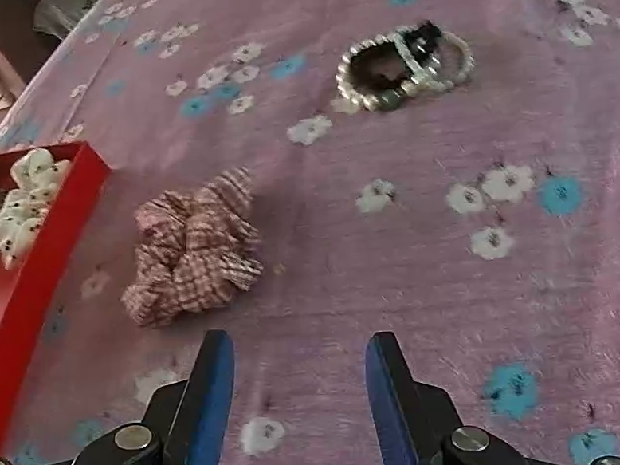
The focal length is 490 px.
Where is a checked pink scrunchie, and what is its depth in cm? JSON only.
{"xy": [194, 262], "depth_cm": 23.7}
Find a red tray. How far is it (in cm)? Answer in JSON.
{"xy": [67, 238], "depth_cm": 31.8}
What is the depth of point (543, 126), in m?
0.240
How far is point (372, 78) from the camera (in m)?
0.300
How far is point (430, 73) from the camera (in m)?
0.281
